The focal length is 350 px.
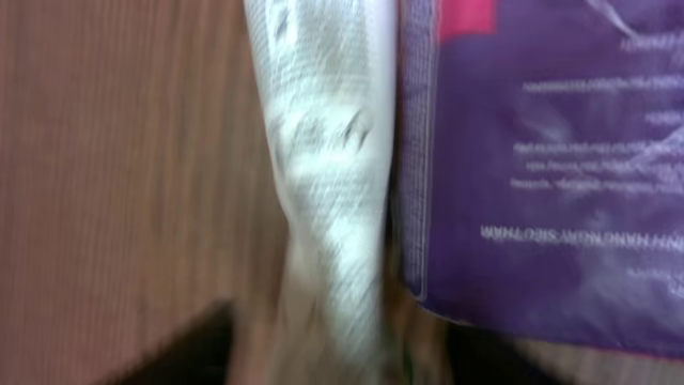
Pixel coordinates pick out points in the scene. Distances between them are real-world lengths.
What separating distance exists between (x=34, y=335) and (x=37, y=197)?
75 millimetres

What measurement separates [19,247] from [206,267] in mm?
109

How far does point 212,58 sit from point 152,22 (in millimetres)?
33

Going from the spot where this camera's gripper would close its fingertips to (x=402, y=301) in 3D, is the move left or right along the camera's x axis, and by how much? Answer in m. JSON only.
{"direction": "right", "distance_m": 0.025}

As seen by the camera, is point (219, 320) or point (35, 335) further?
point (35, 335)

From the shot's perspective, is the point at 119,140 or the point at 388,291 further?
the point at 119,140

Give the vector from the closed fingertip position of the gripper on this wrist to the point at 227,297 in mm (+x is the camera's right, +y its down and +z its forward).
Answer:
(-50, 13, 59)

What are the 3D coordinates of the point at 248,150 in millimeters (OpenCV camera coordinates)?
(-37, -17, 144)

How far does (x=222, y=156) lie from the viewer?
0.147m

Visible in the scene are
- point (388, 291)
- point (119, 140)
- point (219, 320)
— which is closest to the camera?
point (219, 320)

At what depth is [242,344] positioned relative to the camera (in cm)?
15.5

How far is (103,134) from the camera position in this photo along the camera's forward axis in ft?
0.522

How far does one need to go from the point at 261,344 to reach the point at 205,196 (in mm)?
70

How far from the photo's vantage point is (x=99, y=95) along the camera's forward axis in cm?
15.7

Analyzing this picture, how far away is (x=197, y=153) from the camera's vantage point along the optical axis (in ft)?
0.489

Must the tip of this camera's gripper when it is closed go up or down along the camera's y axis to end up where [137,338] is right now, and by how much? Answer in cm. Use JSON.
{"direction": "down", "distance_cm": 3.7}

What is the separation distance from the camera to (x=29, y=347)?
0.185 meters

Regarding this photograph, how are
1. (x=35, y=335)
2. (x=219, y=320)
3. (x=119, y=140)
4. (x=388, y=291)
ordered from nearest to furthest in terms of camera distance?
(x=219, y=320) < (x=388, y=291) < (x=119, y=140) < (x=35, y=335)

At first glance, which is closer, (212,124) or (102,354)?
(212,124)

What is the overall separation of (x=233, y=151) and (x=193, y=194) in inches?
1.07

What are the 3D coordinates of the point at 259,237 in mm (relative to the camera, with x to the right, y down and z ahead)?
(-34, 20, 147)

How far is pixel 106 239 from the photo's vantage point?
6.52 inches

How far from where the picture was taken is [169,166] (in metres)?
0.153

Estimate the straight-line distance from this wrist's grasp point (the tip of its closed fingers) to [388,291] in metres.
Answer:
0.046

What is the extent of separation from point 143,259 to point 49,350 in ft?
0.272

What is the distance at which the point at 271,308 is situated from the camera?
0.150 m

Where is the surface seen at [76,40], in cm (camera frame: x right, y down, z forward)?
(-12.0, -6.9, 15.6)
